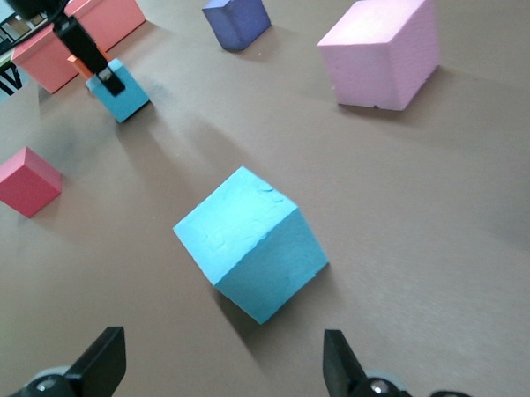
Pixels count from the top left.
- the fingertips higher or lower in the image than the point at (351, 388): higher
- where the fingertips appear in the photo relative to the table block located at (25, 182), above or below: below
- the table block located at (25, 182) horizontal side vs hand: left
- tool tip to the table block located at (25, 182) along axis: 12 inches
